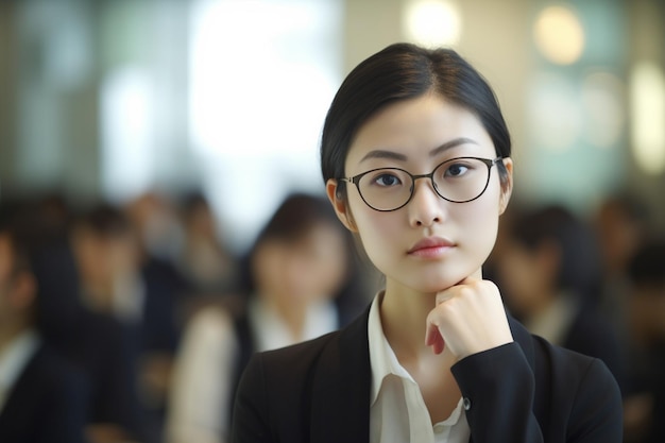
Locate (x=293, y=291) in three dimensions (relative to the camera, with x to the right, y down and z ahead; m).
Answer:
(-0.13, 0.24, 3.27)

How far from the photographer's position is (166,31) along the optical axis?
34.4 feet

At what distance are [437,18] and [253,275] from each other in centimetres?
690

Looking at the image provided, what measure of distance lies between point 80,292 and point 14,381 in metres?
0.53

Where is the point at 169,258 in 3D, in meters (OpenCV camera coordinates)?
(-1.15, 0.26, 6.75)

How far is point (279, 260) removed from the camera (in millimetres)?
3291

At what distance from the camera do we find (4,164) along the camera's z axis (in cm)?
1011

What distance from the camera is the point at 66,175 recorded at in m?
10.5

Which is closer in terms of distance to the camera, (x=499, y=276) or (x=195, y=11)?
(x=499, y=276)

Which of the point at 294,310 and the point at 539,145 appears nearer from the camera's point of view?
the point at 294,310

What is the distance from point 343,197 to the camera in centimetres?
148

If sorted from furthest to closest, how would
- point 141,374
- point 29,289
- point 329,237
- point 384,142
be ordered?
point 141,374 > point 329,237 > point 29,289 > point 384,142

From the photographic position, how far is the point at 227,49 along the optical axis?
408 inches

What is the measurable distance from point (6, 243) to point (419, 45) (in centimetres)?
165

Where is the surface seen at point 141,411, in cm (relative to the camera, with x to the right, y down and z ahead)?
(-75, 75, 375)

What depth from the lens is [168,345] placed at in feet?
18.0

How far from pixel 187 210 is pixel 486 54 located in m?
3.71

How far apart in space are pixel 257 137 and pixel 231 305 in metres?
6.76

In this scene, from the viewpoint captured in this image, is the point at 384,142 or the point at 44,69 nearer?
the point at 384,142

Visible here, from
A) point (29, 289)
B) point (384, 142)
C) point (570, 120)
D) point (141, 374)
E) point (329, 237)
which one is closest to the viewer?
point (384, 142)

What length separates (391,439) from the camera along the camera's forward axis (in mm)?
1430

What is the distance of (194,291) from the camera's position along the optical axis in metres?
6.52

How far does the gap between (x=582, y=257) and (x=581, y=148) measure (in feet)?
20.5
